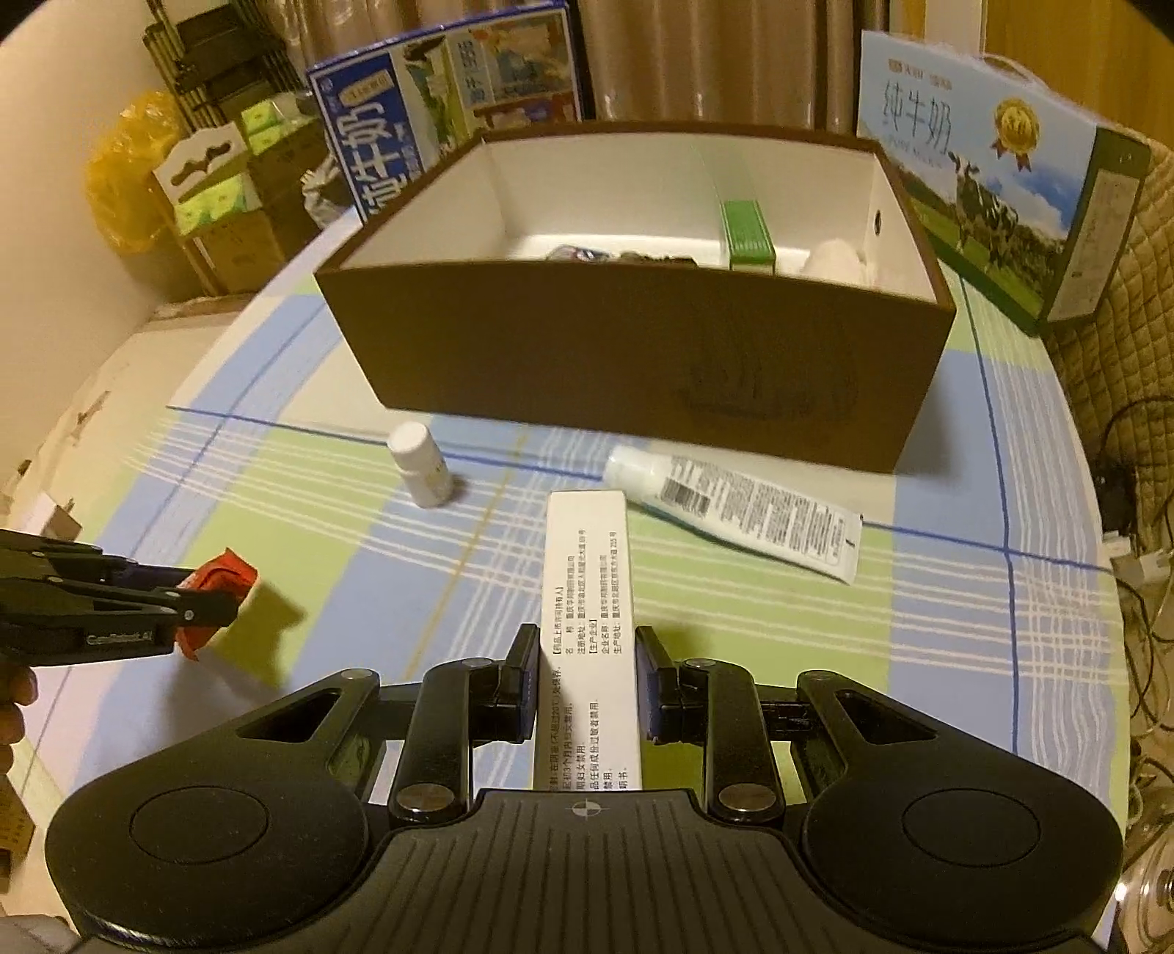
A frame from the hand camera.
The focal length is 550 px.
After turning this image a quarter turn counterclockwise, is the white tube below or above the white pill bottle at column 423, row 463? above
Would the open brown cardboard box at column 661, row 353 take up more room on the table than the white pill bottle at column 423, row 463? yes
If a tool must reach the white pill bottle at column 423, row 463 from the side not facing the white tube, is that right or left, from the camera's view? left
